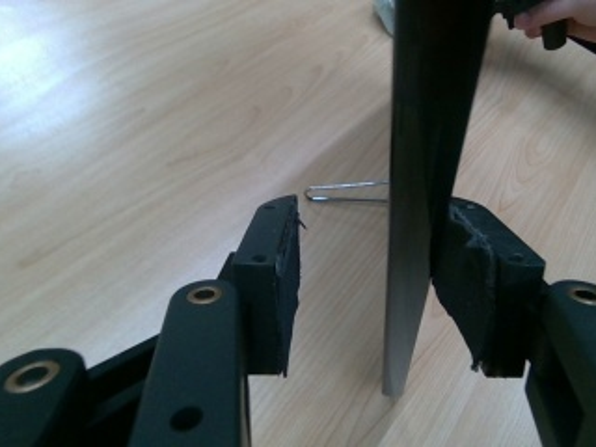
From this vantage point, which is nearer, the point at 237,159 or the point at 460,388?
the point at 460,388

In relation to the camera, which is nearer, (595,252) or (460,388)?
(460,388)

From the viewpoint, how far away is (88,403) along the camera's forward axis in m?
0.063

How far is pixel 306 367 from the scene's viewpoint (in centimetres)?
25.5

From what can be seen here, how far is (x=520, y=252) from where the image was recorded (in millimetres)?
75

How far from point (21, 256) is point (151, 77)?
18.4 centimetres

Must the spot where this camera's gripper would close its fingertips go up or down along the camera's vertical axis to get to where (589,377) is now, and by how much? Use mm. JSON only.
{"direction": "down", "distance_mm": 19}

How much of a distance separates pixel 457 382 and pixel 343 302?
9.2cm

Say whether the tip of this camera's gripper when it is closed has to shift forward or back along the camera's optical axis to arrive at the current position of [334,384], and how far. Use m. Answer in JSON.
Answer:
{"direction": "forward", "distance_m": 0.141}

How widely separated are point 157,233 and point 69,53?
7.90 inches

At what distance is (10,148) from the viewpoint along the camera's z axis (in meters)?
0.306

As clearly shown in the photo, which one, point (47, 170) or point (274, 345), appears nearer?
point (274, 345)

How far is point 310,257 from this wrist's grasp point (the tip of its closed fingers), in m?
0.185

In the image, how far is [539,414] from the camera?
0.222ft

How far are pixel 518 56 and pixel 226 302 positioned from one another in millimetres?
536

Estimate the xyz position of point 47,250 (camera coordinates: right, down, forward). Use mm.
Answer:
(-161, 17, 272)

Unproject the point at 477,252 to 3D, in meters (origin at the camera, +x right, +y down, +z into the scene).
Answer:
(0.037, 0.006, 0.081)

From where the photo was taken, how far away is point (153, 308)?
0.261m

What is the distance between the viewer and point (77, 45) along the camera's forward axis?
1.215 feet

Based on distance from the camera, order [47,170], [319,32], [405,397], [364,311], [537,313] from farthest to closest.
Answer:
[319,32]
[47,170]
[364,311]
[405,397]
[537,313]

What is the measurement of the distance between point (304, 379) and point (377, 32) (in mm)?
382

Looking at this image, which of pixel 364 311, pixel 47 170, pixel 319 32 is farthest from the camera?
pixel 319 32

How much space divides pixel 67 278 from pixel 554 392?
0.896 feet

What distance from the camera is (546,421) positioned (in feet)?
0.213

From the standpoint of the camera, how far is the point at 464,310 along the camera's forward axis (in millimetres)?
86

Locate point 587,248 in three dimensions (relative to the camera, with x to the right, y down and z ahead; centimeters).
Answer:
(25.6, 2.2, 33.7)

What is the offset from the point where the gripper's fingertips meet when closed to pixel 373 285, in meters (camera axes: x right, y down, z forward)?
(0.037, 0.043, 0.180)
